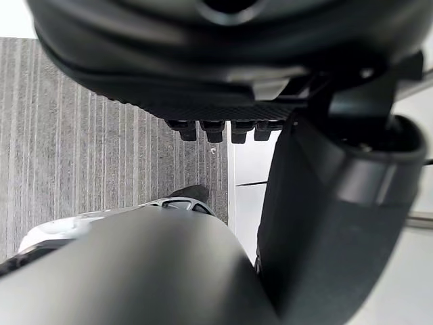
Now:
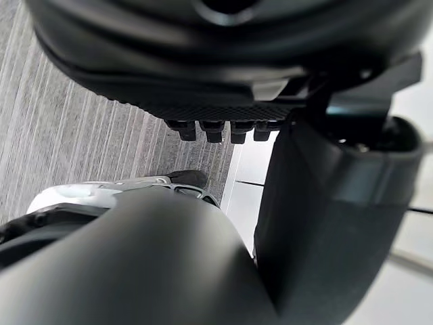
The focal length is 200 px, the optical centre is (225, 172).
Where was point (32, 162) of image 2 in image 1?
[36, 216]
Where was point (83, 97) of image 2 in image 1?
[71, 142]
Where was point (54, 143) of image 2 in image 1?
[53, 193]
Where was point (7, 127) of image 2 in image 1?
[5, 189]
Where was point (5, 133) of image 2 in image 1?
[5, 194]
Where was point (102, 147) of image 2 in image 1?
[99, 185]
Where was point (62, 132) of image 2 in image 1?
[58, 180]
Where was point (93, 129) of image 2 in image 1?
[86, 170]
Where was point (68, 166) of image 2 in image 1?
[71, 211]
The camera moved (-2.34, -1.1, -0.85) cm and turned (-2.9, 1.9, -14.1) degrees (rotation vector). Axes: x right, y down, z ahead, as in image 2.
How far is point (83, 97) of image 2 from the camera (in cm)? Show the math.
In image 1: (71, 142)
Lens distortion: small
With the camera's turn undone = (71, 142) rotated by (2.9, -1.9, 14.1) degrees = (72, 92)
Parallax in x = 72 - 83 = -11 px
Pixels from centre = 72 - 225 = -153 px
Depth = (focal length * move right - pixels from centre * move ahead) / parallax = (200 * (-2.34) - (-153) * (-0.85)) / (-11) = (-468 - 130.05) / (-11) = -598.05 / (-11) = 54.4 cm
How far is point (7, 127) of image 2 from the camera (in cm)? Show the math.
In image 1: (5, 189)
Lens distortion: too large to triangulate
Estimated depth: about 50.6 cm
